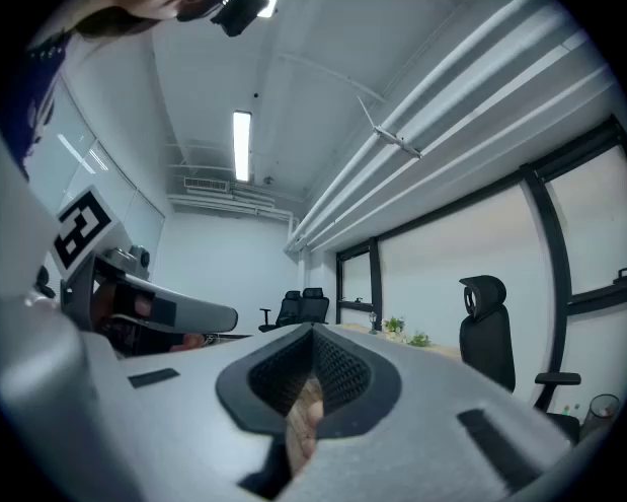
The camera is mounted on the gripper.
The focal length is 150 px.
Q: How much is the distance from the plants at <394, 326> to the surface at <270, 152>? Tell me briefly.
A: ~2.87 m
Q: At what distance from the camera does the plants at <394, 326> appear? Tell me briefly.
A: Roughly 0.94 m.
Q: Does the surface at <184, 253> fall at a range of less than 5.9 m from the camera? True or false?
A: true
Q: which is deeper the surface at <270, 152> or the surface at <399, 203>
Tell me briefly.
A: The surface at <270, 152>, by depth.
Q: What distance separates the surface at <340, 120> from the camera? Tell me briefly.
A: 1.68 m or so.
Q: How far away from the viewer does the surface at <267, 251> sit? Answer in a sentence.
A: The surface at <267, 251> sits about 3.31 m away.
